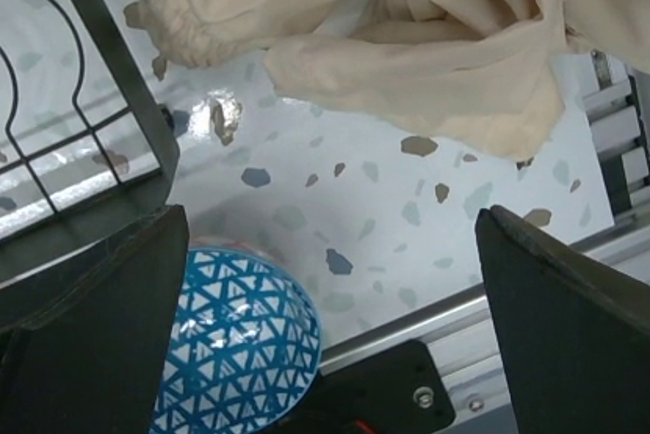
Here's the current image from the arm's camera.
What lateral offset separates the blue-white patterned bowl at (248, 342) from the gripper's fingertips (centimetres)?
4.9 cm left

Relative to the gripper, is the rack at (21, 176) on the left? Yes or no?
yes

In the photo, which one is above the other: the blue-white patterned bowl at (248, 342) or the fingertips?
the fingertips

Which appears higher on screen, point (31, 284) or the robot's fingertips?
the robot's fingertips

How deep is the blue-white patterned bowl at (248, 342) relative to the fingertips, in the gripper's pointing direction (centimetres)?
5.7 cm

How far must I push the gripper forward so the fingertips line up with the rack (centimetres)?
11.0 cm

